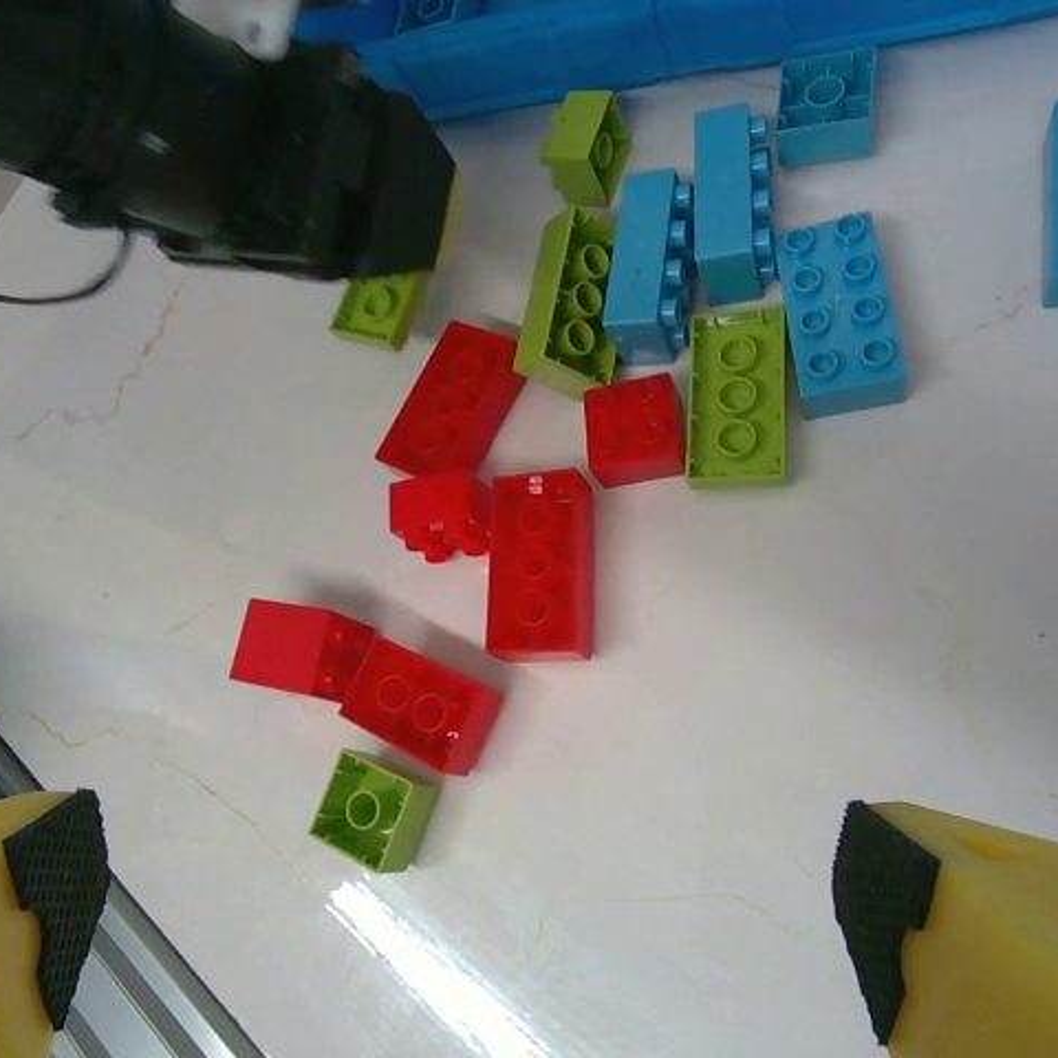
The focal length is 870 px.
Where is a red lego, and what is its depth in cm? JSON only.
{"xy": [543, 512], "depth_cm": 30.0}
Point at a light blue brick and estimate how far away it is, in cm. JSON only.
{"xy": [651, 270], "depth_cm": 30.1}
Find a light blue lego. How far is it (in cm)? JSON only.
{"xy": [843, 325], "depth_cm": 27.8}
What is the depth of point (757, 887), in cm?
25.6
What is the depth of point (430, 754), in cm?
29.3
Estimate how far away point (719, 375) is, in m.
0.302
